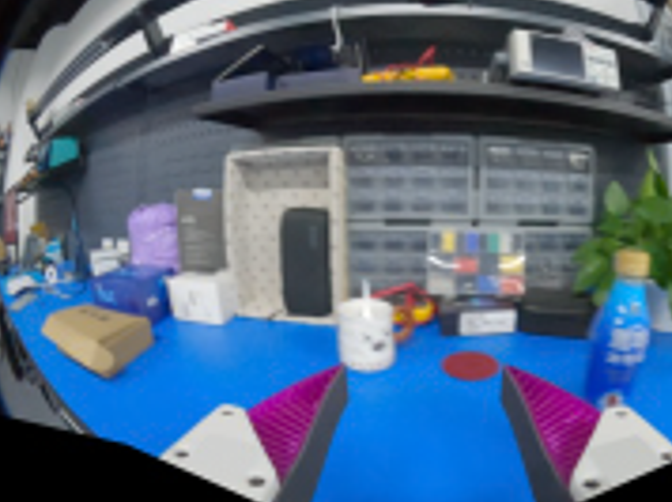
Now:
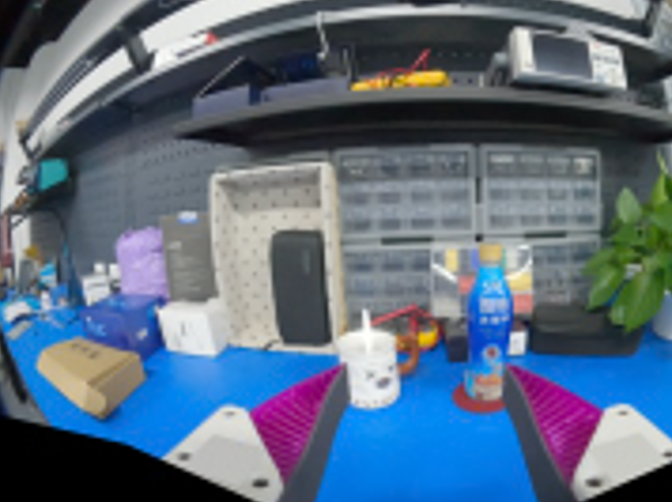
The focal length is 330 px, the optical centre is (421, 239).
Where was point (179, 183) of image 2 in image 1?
[196, 159]
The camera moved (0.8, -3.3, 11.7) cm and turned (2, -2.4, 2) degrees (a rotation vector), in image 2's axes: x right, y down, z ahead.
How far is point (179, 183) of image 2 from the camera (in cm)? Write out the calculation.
Match in image 1: (196, 159)
Lens distortion: too large to triangulate
Depth by eye ≈ 65.9 cm
